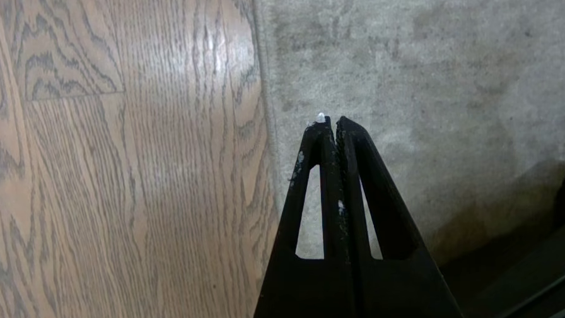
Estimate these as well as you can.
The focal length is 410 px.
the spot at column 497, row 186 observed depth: 489mm
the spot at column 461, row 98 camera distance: 464mm
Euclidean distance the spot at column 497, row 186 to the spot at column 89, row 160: 492mm
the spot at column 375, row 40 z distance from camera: 454mm
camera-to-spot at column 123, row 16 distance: 464mm
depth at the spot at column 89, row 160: 514mm
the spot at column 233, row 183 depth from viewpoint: 509mm
